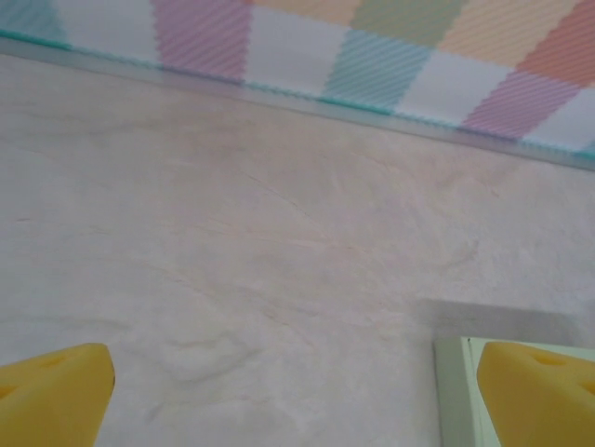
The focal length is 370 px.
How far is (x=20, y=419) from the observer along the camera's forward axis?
64mm

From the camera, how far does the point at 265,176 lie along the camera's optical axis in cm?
34.3

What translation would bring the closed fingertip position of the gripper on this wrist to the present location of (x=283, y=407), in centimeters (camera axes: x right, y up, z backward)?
(-0.8, -10.0, -17.7)

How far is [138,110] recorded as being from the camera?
0.34 meters

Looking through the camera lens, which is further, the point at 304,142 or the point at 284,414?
the point at 304,142

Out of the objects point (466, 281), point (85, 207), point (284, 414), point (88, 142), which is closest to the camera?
point (284, 414)

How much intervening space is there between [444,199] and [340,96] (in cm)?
16.0

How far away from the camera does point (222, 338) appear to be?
27.9 centimetres

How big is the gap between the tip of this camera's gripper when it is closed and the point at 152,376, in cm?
20.7

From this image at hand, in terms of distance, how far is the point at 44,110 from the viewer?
320 millimetres

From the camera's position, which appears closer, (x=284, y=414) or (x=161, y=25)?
(x=284, y=414)

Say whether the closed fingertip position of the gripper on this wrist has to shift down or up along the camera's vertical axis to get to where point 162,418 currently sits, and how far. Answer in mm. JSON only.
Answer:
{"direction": "down", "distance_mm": 99}

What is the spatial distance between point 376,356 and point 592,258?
28.3 centimetres

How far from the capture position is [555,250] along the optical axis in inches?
15.21

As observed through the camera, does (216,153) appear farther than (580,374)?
Yes

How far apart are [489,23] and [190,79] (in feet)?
0.94

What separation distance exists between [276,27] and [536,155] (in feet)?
1.15

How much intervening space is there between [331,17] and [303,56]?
0.05 m

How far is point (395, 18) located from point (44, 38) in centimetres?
33.7

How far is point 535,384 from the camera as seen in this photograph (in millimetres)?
73

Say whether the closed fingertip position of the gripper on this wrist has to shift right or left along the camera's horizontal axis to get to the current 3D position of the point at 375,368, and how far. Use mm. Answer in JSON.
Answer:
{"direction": "right", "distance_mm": 67}

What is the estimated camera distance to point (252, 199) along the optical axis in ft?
1.08

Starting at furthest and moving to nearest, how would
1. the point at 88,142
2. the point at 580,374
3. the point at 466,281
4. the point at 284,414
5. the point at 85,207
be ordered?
1. the point at 466,281
2. the point at 88,142
3. the point at 85,207
4. the point at 284,414
5. the point at 580,374

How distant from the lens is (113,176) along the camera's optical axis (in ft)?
1.02

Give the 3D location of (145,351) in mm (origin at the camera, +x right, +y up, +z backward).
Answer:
(-107, -92, -264)

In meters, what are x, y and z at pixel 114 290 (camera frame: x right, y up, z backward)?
(-0.134, -0.049, -0.275)

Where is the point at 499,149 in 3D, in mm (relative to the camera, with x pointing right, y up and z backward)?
(251, 91, -438)
